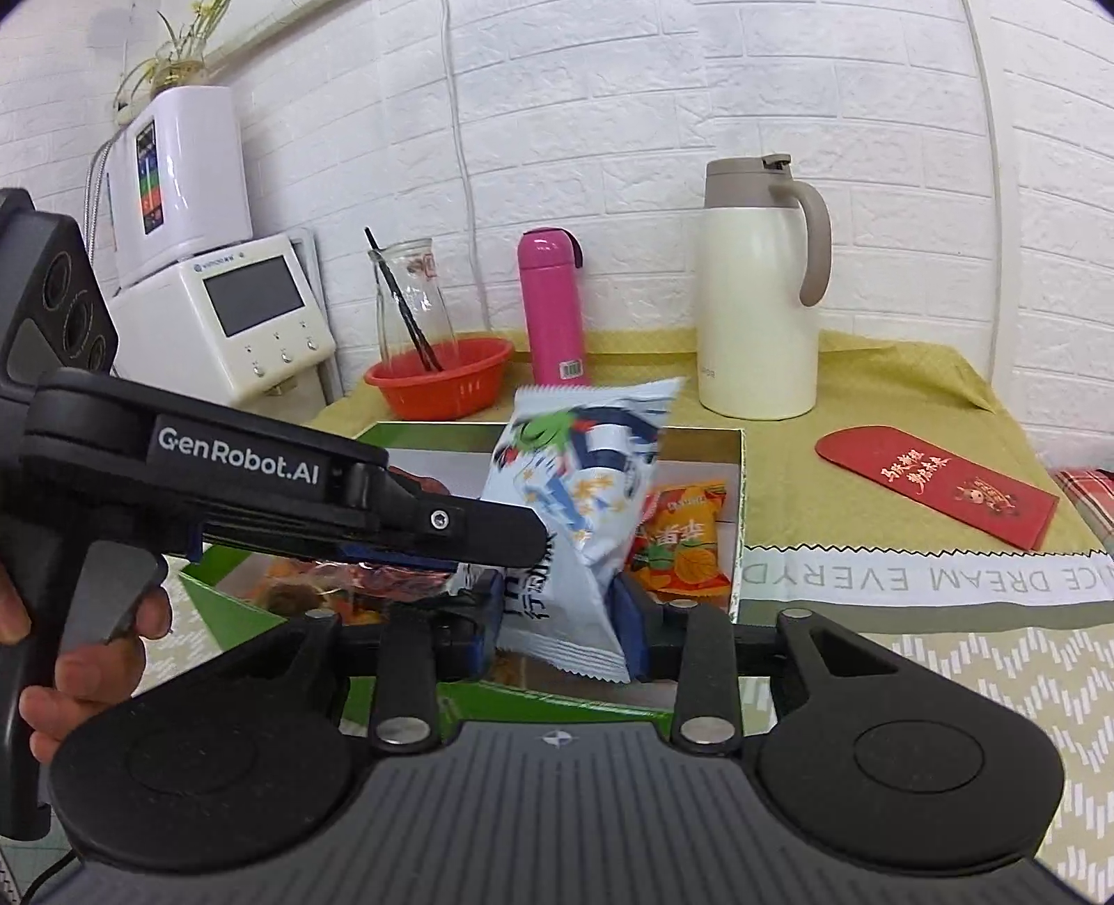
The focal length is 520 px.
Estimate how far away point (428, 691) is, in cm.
6.5
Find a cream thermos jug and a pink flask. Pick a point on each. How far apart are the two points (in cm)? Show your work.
Cream thermos jug: at (759, 293), depth ≈ 44.9 cm
Pink flask: at (554, 307), depth ≈ 56.7 cm
Difference in the image plane ≈ 19.5 cm
Depth difference = 56.7 - 44.9 = 11.8 cm
Total distance = √(difference in the image plane² + depth difference²) = √(19.5² + 11.8²) = 22.8 cm
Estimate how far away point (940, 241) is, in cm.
44.3
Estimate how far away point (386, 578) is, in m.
0.247
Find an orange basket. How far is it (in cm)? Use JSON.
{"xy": [439, 376], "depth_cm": 54.5}
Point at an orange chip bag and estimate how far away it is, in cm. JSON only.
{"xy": [679, 537], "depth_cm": 29.7}
